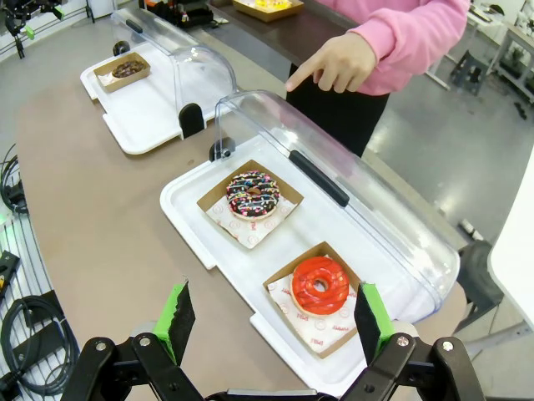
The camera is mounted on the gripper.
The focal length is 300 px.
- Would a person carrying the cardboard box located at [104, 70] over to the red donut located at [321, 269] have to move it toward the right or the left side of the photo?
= right
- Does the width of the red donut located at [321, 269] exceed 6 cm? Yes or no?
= yes
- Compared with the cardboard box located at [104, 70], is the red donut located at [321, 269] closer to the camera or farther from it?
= closer
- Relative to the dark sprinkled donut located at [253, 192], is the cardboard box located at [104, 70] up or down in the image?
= up
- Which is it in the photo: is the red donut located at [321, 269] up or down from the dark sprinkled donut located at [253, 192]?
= down
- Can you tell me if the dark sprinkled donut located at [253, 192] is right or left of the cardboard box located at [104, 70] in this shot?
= right
